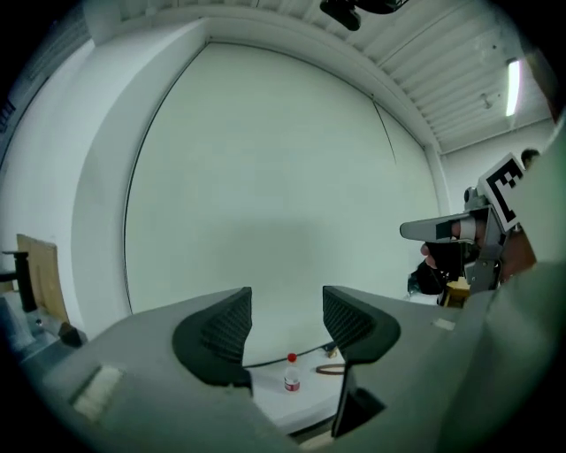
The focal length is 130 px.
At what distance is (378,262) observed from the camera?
2.272 ft

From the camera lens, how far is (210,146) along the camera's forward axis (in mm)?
435

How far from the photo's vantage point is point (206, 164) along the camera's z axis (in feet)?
1.401

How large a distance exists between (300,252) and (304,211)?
0.548 ft

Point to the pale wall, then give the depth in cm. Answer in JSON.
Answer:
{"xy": [266, 178], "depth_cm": 50.1}

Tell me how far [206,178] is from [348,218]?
644 mm

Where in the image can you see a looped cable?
(332,369)

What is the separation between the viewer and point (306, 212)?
54.7 cm

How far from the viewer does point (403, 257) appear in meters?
0.819

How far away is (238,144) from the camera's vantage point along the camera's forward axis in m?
0.472

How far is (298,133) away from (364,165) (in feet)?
1.555

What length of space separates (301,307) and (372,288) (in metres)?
0.483

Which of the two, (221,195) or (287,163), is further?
(287,163)

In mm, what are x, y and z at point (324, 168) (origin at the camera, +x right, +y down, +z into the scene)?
(197, -272, 604)

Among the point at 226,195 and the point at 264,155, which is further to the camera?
the point at 264,155

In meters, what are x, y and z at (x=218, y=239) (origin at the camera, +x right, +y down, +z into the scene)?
(-0.219, 0.050, 0.424)

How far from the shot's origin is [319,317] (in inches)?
20.55

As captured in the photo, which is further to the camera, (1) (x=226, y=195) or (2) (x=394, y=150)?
(2) (x=394, y=150)

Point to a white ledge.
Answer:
[266,400]

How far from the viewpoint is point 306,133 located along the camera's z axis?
59.2cm

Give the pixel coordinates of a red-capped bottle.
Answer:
(292,378)
